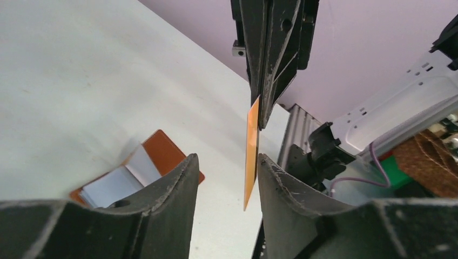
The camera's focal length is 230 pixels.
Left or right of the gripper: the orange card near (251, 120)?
right
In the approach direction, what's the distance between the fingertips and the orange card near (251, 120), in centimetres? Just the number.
3.4
